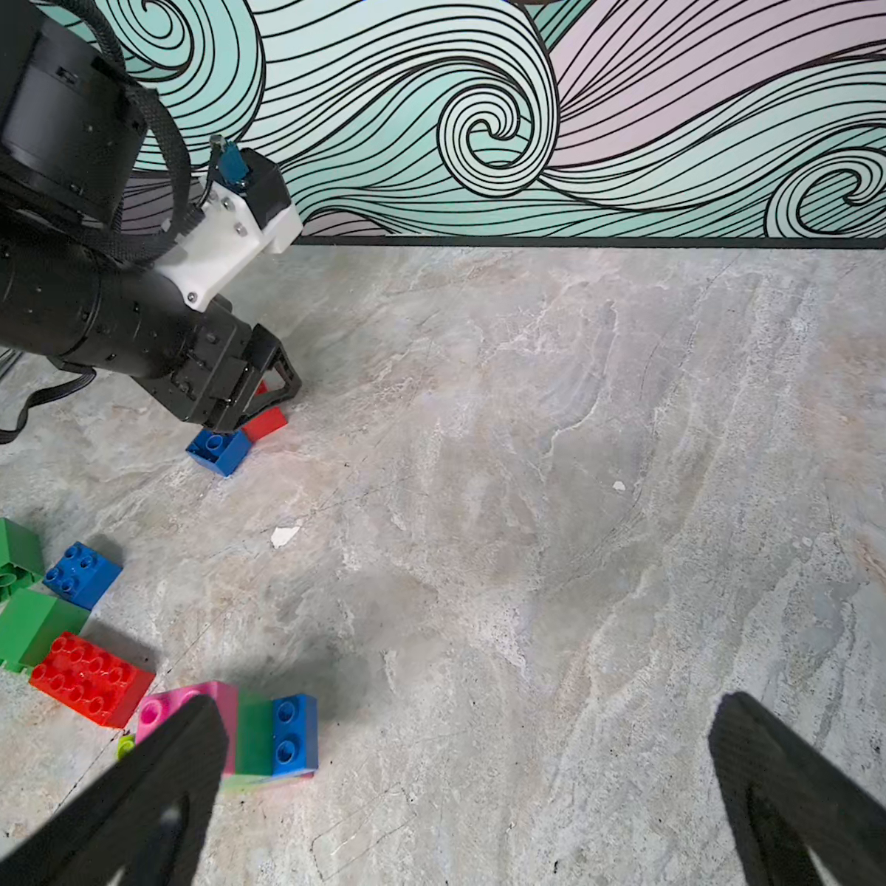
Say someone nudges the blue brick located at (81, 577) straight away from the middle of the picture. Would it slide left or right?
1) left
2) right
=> 1) left
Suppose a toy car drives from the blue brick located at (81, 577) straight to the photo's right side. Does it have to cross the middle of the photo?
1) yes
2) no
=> 1) yes
